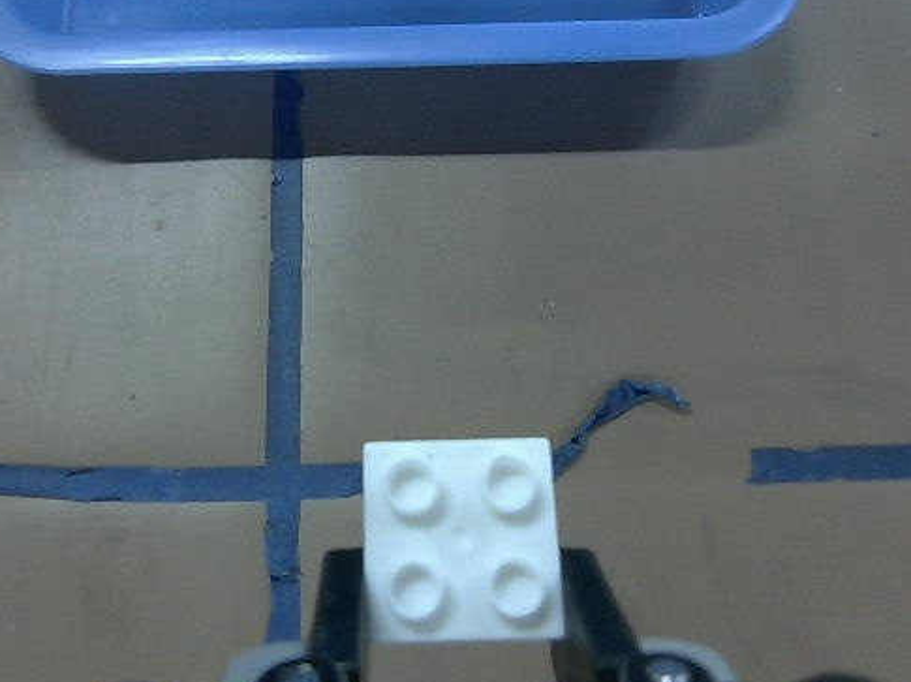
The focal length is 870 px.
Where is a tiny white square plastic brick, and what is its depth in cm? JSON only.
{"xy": [463, 566], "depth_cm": 14.1}
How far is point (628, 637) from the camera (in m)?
0.125
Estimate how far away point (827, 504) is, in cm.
24.6
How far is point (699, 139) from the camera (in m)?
0.285
